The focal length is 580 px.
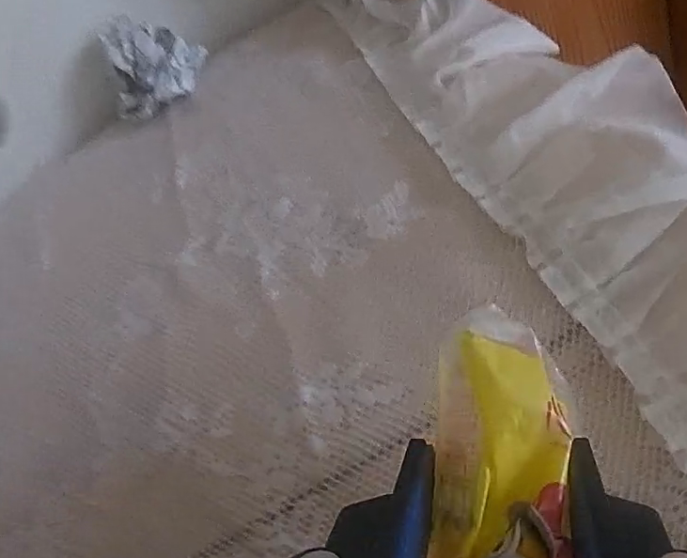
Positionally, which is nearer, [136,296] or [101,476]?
[101,476]

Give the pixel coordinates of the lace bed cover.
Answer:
(122,305)

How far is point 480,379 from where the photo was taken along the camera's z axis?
10.7cm

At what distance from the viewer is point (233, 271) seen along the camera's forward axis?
22.5 cm

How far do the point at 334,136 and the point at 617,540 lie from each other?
0.207m

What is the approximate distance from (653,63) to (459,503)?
7.35 inches

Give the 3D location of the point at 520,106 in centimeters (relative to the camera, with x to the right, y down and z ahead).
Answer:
(6.4, -6.6, 20.4)

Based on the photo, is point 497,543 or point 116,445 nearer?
point 497,543

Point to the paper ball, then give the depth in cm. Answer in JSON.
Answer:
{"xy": [148, 65], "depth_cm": 30.8}

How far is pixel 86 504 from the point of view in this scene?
19.3 cm

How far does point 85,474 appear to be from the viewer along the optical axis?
0.661ft

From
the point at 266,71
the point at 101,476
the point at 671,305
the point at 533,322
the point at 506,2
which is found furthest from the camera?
the point at 266,71

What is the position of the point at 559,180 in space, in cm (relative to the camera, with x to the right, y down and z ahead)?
(6.9, -3.3, 17.7)

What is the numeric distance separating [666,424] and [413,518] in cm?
7.9

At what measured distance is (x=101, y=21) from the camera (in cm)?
32.2

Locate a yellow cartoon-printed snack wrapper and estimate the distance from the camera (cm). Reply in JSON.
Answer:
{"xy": [494, 522], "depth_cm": 9.3}

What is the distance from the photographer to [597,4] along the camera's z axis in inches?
11.15

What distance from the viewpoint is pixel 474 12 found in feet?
0.832

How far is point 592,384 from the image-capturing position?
0.144 metres

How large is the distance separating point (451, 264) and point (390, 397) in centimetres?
4.8
